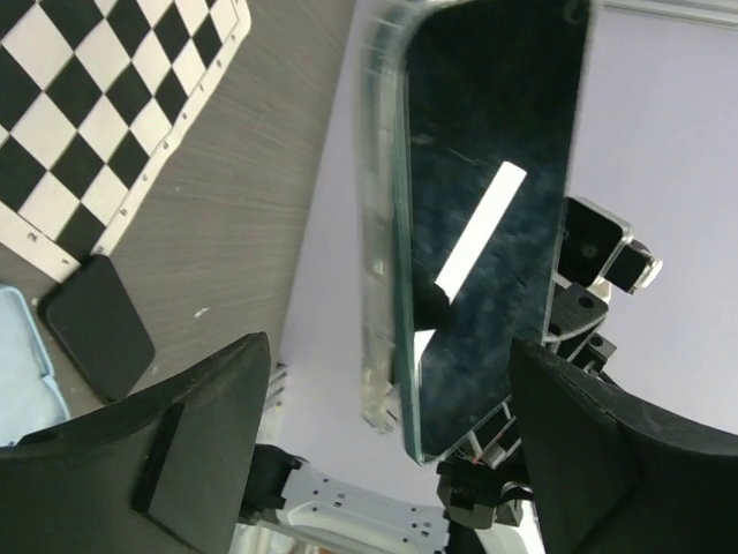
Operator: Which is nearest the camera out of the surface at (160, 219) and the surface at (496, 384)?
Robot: The surface at (496, 384)
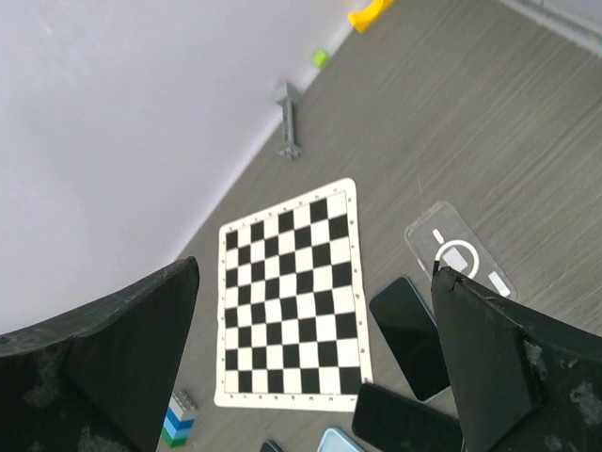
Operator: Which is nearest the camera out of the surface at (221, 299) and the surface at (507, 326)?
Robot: The surface at (507, 326)
